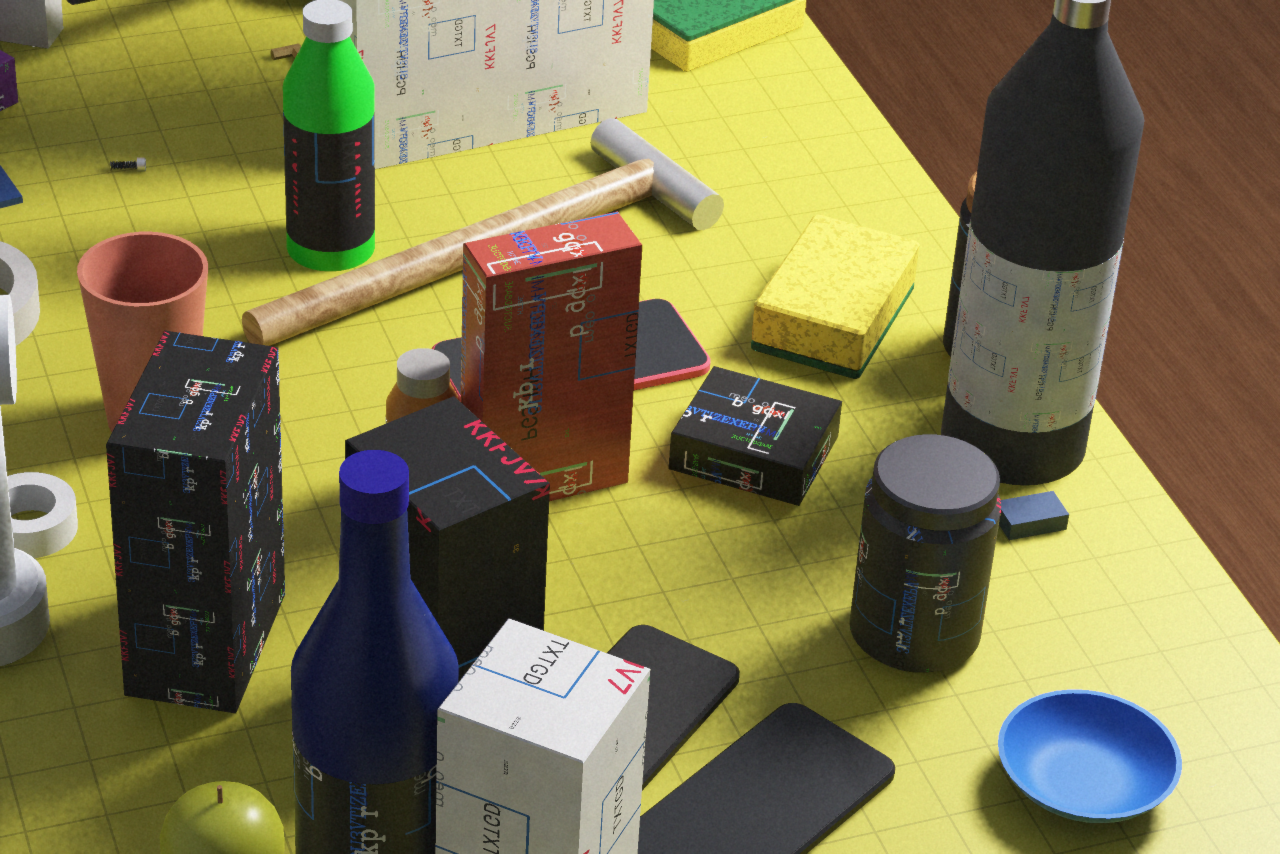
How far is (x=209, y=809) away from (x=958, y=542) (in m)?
0.418

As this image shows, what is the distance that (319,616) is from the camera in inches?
54.37

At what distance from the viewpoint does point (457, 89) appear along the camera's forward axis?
2.049m

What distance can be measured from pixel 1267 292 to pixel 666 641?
1.594 meters

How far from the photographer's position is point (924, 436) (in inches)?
65.69

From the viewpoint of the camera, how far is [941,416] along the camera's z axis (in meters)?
1.877

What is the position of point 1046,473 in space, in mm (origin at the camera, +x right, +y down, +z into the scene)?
(241, 28, 1825)

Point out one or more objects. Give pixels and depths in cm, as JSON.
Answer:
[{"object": "box", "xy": [555, 346], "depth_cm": 172.4}]

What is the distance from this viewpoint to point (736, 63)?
2189 mm

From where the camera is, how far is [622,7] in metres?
2.069

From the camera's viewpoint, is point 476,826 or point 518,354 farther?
point 518,354

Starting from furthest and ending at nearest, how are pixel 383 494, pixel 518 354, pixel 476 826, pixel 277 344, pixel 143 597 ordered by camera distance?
pixel 277 344, pixel 518 354, pixel 143 597, pixel 476 826, pixel 383 494

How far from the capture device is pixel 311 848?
1.436 m

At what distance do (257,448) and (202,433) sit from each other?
0.175 ft

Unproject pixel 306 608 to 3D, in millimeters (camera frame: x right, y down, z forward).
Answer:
(-185, 101, 1710)

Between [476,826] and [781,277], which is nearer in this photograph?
[476,826]

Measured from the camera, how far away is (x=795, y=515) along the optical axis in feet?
5.889

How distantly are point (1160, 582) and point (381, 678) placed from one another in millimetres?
573
